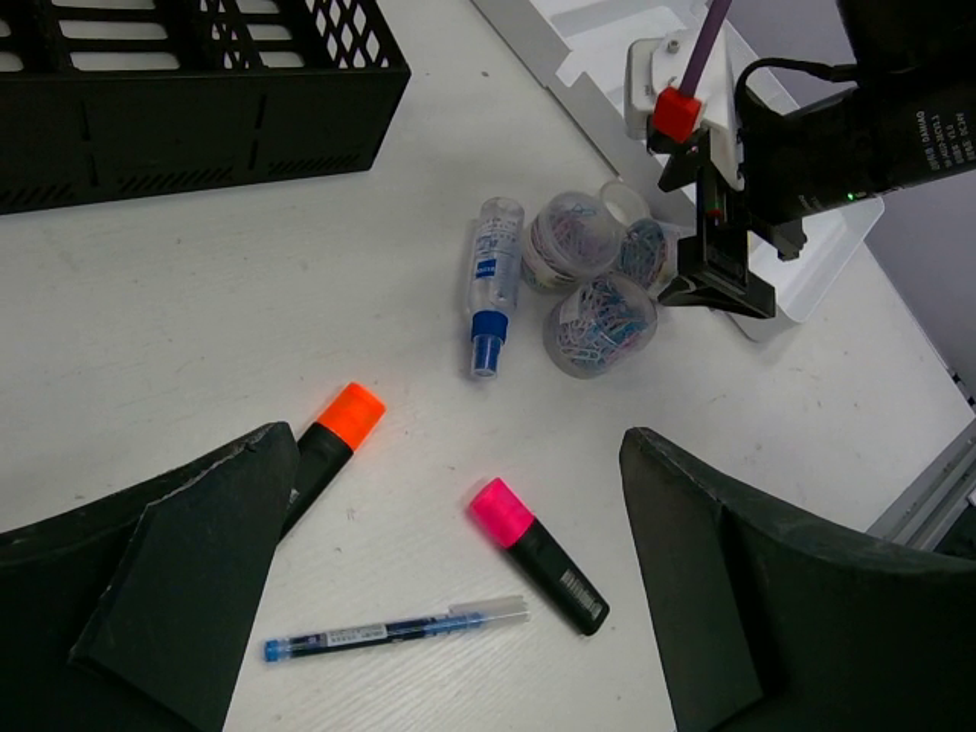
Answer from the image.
<question>Would moving the orange highlighter at (327, 446) leftward in the camera view bring it horizontally closer to the pink highlighter at (499, 511)?
A. yes
B. no</question>
<answer>B</answer>
<question>Suppose two grippers wait at opposite side edges of the image. Which one, right or left, has the shorter reach to the orange highlighter at (327, 446)?
A. right
B. left</question>
<answer>B</answer>
